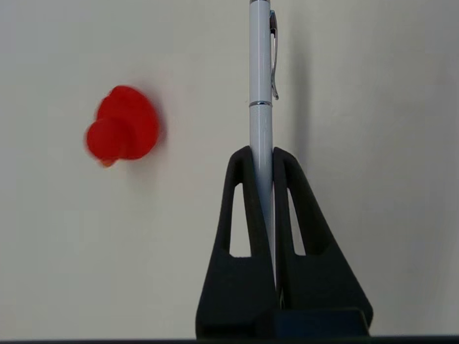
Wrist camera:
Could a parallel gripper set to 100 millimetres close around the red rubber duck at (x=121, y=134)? Yep
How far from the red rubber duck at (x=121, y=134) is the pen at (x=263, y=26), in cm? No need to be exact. approx 12 centimetres
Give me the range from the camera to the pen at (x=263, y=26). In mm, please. Around 117 millimetres.
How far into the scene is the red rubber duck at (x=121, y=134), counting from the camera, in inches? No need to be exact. 8 inches or so.
